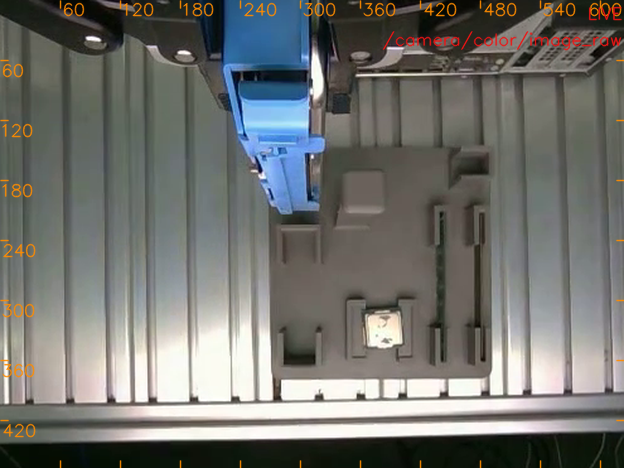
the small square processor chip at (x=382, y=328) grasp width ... 3.4 centimetres
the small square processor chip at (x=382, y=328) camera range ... 45.4 centimetres
